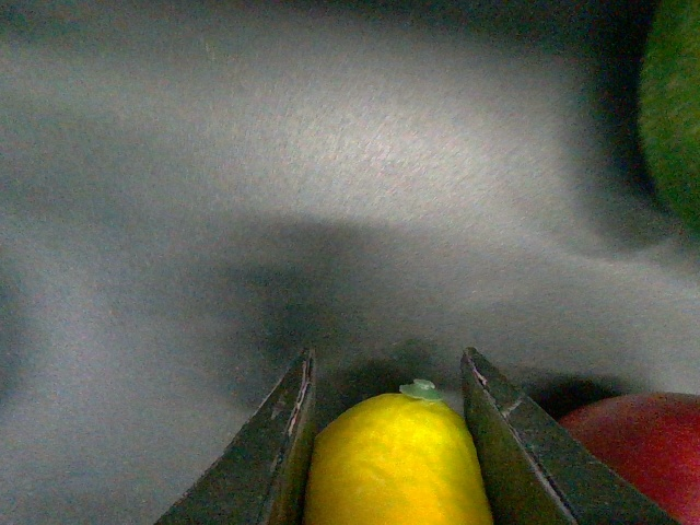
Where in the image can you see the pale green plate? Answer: can't see any pale green plate
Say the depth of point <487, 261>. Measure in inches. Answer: 5.1
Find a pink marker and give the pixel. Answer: no pink marker in this image
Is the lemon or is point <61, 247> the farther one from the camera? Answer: point <61, 247>
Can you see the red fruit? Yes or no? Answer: yes
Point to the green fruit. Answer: <677, 108>
